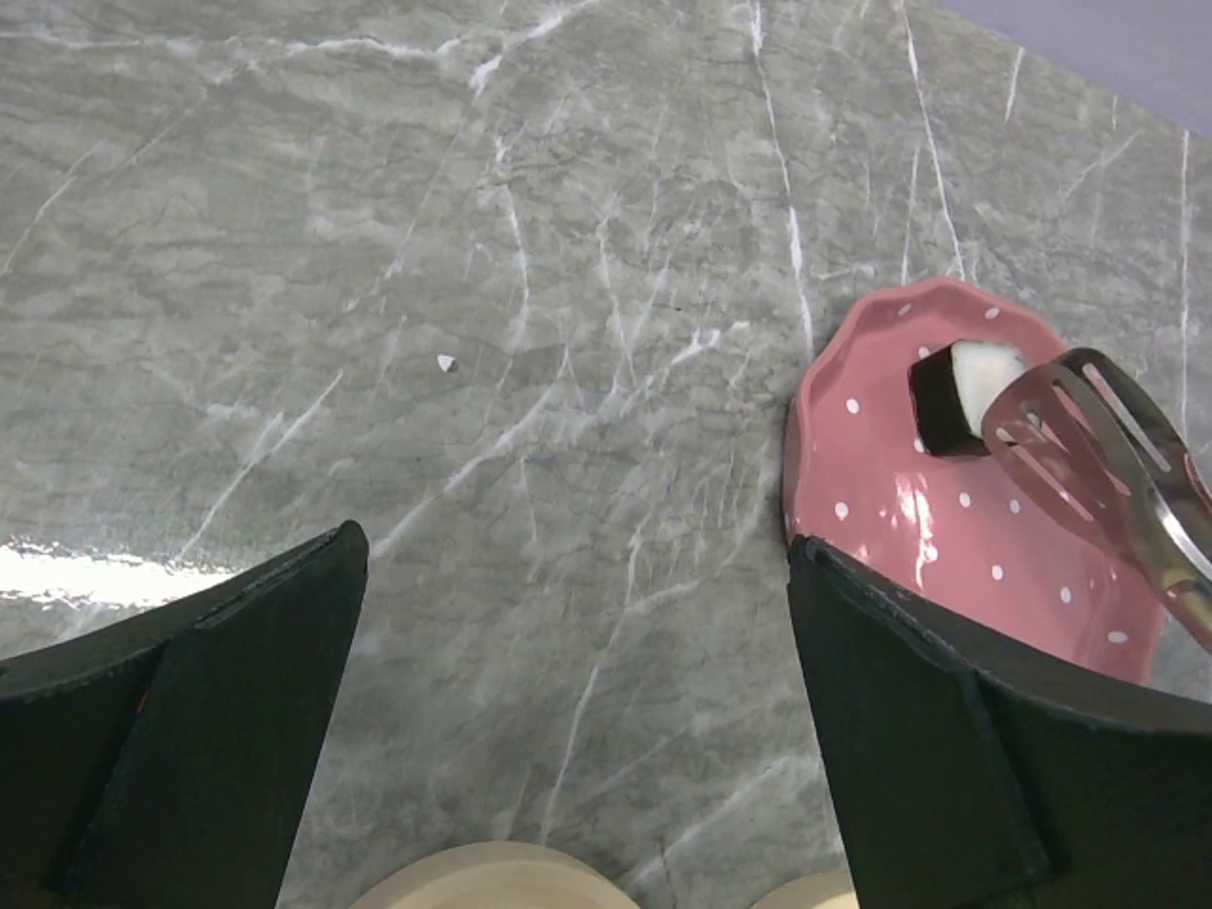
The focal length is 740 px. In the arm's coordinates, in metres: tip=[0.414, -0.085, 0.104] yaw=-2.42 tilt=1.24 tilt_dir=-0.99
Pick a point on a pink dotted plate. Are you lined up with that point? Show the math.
Pink dotted plate: at (944, 529)
Spot straight below the gripper: (468, 602)
Offset right in the image ≈ 0.187 m
Offset up in the image ≈ 0.040 m
Image right, in the arm's axes = (cos(yaw), sin(yaw)) = (cos(-2.42), sin(-2.42)) = (-0.751, -0.661)
Image up, in the arm's axes = (-sin(yaw), cos(yaw)) = (0.661, -0.751)
Move = offset right × image right + offset up × image up = 0.187 × (-0.751, -0.661) + 0.040 × (0.661, -0.751) = (-0.114, -0.154) m
New position = tip + move = (0.414, -0.085) + (-0.114, -0.154) = (0.300, -0.239) m
Distance to move = √((-0.114)² + (-0.154)²) = 0.192 m
Lined up (within 0.02 m)? 0.192 ≥ 0.02, so no
